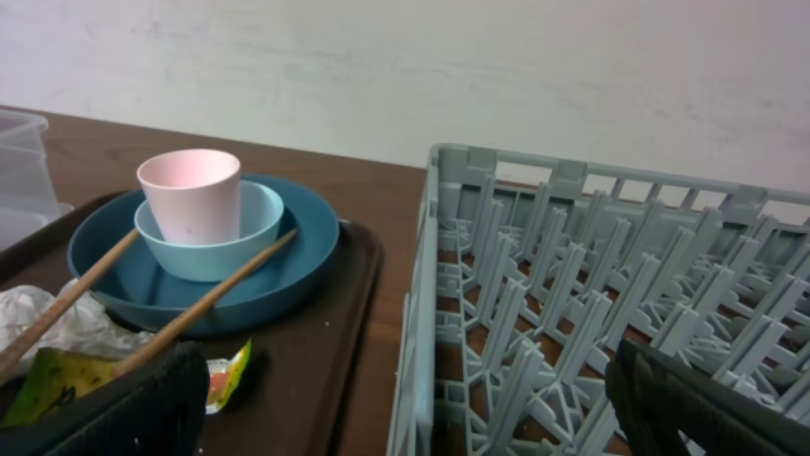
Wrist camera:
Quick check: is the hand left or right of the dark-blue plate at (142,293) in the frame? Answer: Right.
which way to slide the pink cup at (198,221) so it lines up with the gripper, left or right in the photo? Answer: Right.
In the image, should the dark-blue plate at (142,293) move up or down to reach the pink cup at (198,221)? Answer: Up.
